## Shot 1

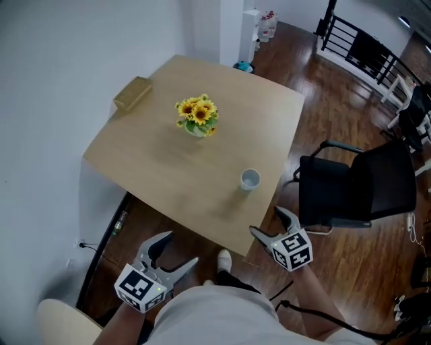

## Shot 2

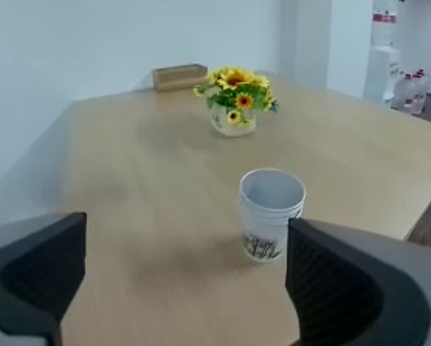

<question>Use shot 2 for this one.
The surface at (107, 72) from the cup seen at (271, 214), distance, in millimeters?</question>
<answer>913</answer>
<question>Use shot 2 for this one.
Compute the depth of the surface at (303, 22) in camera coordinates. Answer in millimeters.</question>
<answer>1160</answer>
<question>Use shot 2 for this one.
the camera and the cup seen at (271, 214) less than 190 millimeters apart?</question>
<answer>no</answer>
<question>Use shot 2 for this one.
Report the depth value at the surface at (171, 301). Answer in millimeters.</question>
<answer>275</answer>
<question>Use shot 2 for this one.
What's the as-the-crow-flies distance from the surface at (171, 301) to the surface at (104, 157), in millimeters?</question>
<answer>365</answer>
